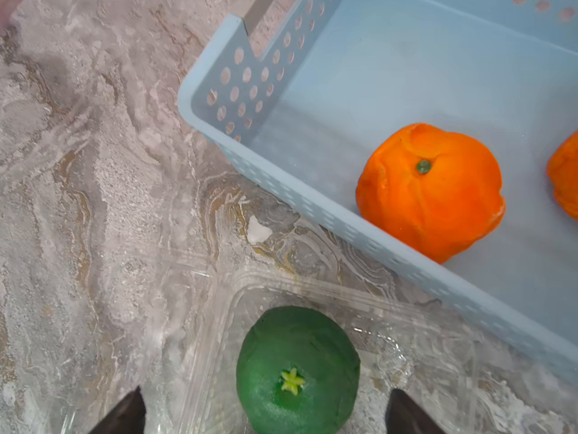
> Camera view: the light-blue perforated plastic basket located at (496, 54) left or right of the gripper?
right
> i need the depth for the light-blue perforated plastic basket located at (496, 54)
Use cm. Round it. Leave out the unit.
22
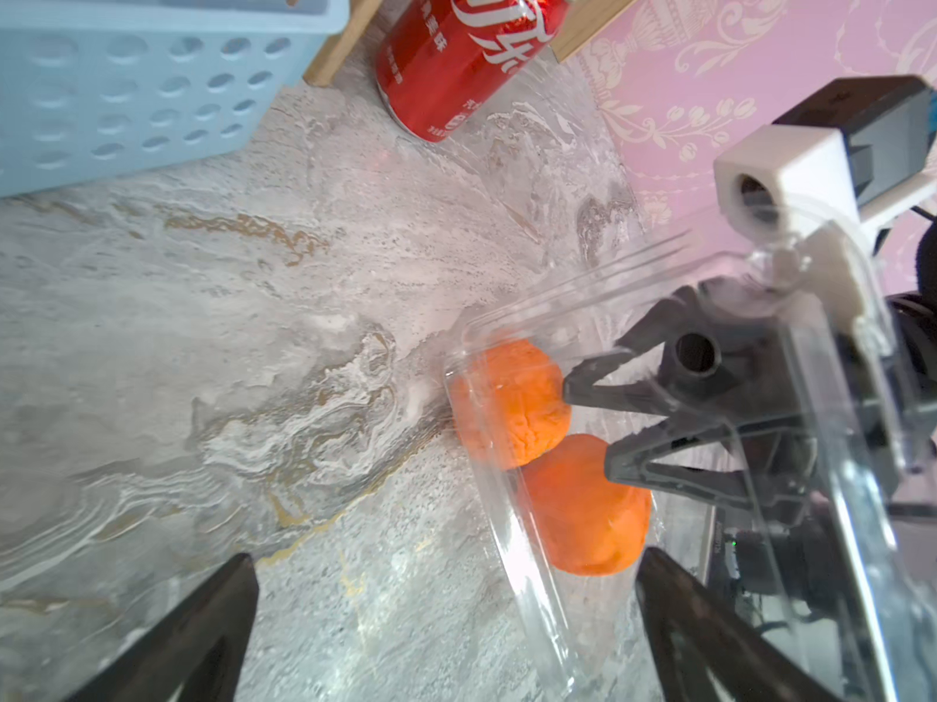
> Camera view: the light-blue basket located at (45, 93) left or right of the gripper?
left
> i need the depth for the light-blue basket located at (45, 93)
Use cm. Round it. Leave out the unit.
10
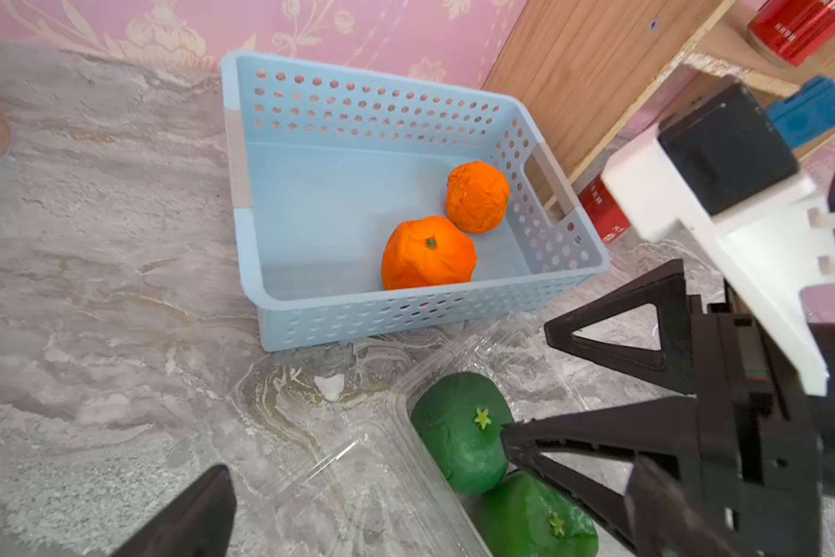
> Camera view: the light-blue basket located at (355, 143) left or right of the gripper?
left
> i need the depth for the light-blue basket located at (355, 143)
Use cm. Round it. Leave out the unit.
41
